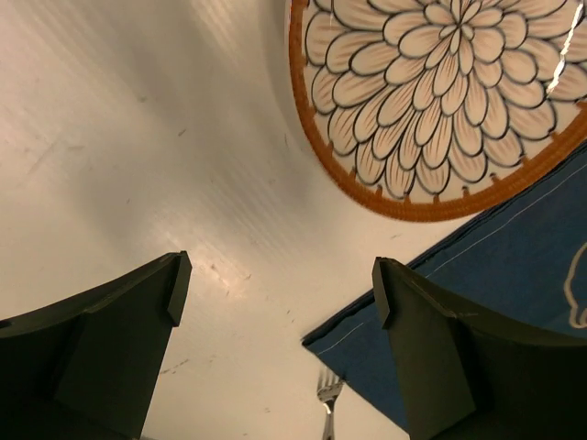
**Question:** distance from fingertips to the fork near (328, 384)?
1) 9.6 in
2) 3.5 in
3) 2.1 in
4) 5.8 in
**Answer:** 1

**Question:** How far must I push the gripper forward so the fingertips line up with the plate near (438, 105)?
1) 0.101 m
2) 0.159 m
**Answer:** 1

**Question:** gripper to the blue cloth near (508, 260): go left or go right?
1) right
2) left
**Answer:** 1

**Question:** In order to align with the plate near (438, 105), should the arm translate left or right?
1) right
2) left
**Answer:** 1

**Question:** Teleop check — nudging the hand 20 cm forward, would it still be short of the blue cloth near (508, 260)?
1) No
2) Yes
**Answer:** 1

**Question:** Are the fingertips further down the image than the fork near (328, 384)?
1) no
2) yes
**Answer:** 1

